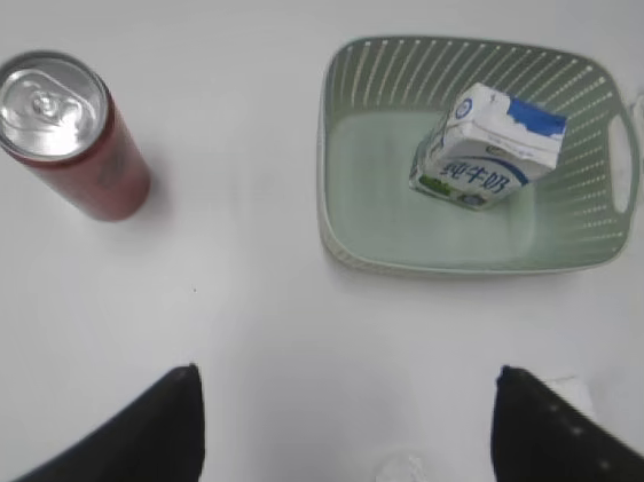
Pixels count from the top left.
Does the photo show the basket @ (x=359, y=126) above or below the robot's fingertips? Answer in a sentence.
The basket @ (x=359, y=126) appears above the robot's fingertips in the photo.
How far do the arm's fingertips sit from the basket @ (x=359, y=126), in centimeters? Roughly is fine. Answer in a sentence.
Measured from the fingertips, the basket @ (x=359, y=126) is 37 cm away.
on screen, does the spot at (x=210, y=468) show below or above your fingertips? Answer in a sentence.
In the image, the spot at (x=210, y=468) is below the fingertips.
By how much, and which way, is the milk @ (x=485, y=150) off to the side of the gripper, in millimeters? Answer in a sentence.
Laterally, the milk @ (x=485, y=150) lies away from the gripper tips by 91 mm to the right.
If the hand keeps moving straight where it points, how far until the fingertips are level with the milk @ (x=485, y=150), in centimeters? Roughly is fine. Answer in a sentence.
The gripper's remaining advance to be level with the milk @ (x=485, y=150) is 27 cm.
